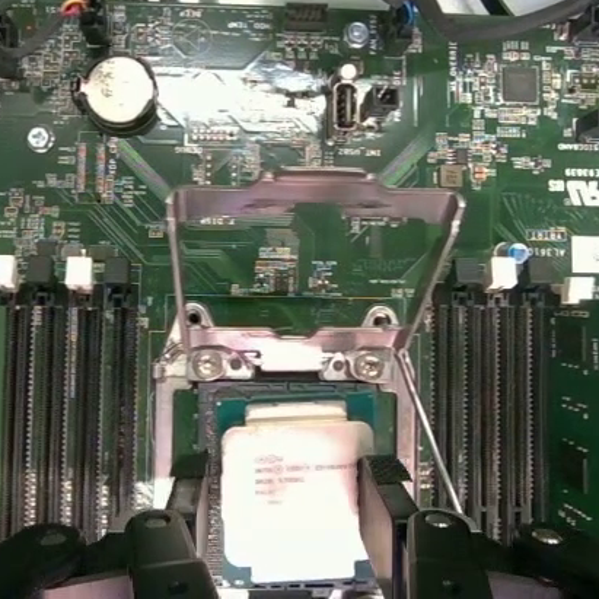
Do you know how wide the chip seen at (519, 80) is?
1.2cm
From this vantage point, how far off is the chip seen at (519, 80)?
18.0cm
